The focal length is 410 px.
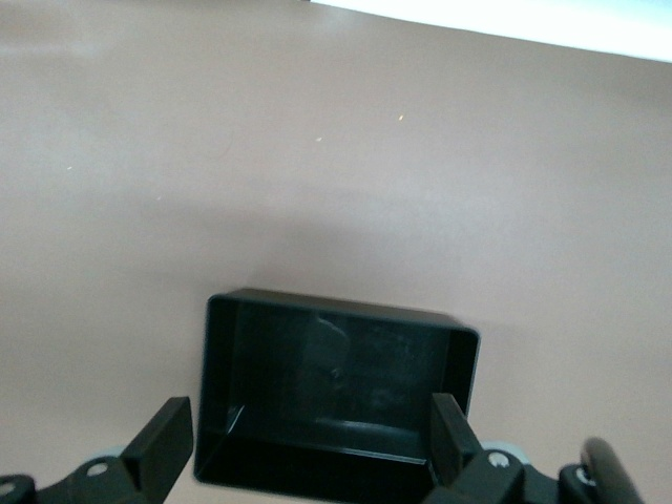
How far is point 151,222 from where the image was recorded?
1.895 feet

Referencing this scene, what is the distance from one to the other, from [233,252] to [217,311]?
91 millimetres

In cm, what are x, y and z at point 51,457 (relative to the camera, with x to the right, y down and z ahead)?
(-43.9, 31.2, 61.7)

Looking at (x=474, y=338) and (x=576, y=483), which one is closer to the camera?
(x=576, y=483)

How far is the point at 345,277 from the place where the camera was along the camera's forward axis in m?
0.57

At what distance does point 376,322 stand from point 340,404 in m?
0.13

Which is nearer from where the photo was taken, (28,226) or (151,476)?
(151,476)

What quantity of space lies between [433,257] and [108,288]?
469 mm

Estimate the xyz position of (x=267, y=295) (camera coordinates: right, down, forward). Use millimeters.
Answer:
(-94, 55, 535)

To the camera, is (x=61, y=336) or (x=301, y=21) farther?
(x=61, y=336)

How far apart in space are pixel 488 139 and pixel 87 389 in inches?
26.81

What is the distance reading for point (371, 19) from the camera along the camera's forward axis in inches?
21.10

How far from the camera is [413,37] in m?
0.54

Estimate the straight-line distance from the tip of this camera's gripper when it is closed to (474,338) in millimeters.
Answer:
378

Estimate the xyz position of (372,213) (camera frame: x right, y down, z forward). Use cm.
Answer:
(4.6, -5.5, 55.8)

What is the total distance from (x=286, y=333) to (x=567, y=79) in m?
0.51

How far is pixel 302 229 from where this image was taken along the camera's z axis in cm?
56.6

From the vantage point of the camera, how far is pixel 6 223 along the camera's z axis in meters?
0.59

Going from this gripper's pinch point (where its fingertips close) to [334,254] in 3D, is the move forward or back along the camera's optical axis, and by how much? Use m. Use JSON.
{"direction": "forward", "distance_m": 0.403}

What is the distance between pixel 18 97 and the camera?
1.884 feet

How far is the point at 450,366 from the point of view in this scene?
55.0cm

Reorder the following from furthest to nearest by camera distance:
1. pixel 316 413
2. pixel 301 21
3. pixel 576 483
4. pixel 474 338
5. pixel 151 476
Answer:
1. pixel 316 413
2. pixel 301 21
3. pixel 474 338
4. pixel 151 476
5. pixel 576 483

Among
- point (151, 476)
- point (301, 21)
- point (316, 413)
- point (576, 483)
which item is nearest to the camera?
point (576, 483)

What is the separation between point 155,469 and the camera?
4.68 inches

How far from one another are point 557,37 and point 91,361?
2.597 feet

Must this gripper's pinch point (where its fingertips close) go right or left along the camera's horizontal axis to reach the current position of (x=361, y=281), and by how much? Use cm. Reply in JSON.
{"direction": "right", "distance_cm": 4.3}

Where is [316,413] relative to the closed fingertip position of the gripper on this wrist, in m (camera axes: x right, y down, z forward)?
(-0.021, 0.170, 0.420)
